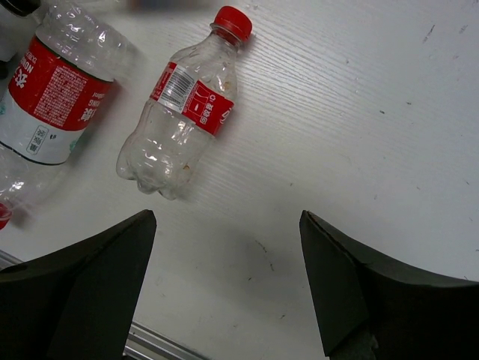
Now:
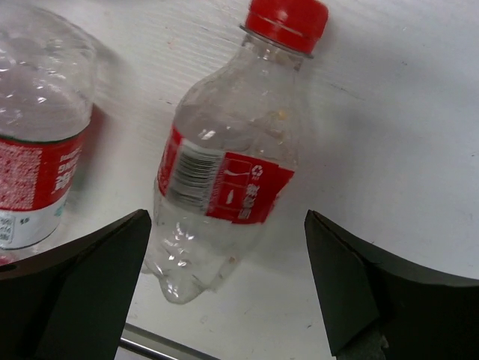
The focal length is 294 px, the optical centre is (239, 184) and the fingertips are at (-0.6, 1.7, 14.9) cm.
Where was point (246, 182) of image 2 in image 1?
[206, 101]
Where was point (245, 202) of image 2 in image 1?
[204, 113]
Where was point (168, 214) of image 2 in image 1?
[157, 112]
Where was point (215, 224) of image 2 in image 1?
[185, 123]
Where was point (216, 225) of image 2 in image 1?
[186, 124]
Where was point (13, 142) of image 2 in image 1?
[75, 69]
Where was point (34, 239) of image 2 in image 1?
[50, 160]
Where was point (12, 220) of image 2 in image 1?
[45, 133]
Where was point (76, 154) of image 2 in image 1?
[101, 99]
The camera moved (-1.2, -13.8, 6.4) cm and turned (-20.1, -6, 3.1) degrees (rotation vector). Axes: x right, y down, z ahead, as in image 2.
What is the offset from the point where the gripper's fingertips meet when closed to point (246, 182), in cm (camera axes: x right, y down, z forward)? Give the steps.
Match in image 1: (206, 101)
Lens distortion: small
With the camera's turn undone = (206, 101) rotated by (20.1, 6, -3.1) degrees = (226, -26)
Disparity in y = -26 - 182 = -208 px
Pixels from centre = -26 - 184 = -210 px
Depth = (focal length * move down - pixels from centre * move ahead) / disparity = (294 * (-13.8) - (-210) * 6.4) / (-208) = (-4057.2 - (-1344)) / (-208) = -2713.2 / (-208) = 13.0 cm
Right of the camera = (x - centre x) * depth / focal length = (246 - 239) * 13.0 / 294 = 0.3 cm
Down from the camera = (y - centre y) * depth / focal length = (182 - 184) * 13.0 / 294 = -0.1 cm
Offset = (right, down, depth) - fingertips = (0.3, -0.1, 13.0) - (-0.6, 1.7, 14.9) = (0.9, -1.8, -1.9) cm
If I closed now, would that point be between the fingertips? no
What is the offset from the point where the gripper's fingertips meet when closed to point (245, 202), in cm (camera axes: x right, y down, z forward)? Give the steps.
Match in image 1: (204, 113)
Lens distortion: small
With the camera's turn undone = (204, 113) rotated by (20.1, 6, -3.1) degrees = (225, -9)
Disparity in y = -9 - 202 = -211 px
Pixels from centre = -9 - 184 = -193 px
Depth = (focal length * move down - pixels from centre * move ahead) / disparity = (294 * (-13.8) - (-193) * 6.4) / (-211) = (-4057.2 - (-1235.2)) / (-211) = -2822 / (-211) = 13.4 cm
Right of the camera = (x - centre x) * depth / focal length = (245 - 239) * 13.4 / 294 = 0.3 cm
Down from the camera = (y - centre y) * depth / focal length = (202 - 184) * 13.4 / 294 = 0.8 cm
Offset = (right, down, depth) - fingertips = (0.3, 0.8, 13.4) - (-0.6, 1.7, 14.9) = (0.9, -0.9, -1.5) cm
If I closed now, would that point be between the fingertips? maybe
